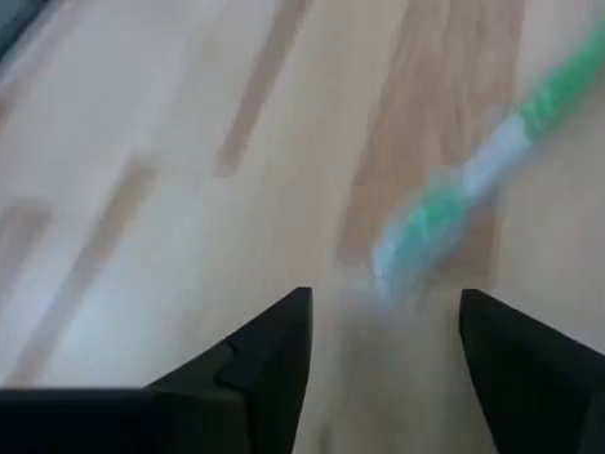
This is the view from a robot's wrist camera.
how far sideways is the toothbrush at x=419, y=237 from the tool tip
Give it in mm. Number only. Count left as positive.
-10

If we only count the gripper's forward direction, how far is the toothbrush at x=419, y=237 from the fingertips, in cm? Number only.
1.7

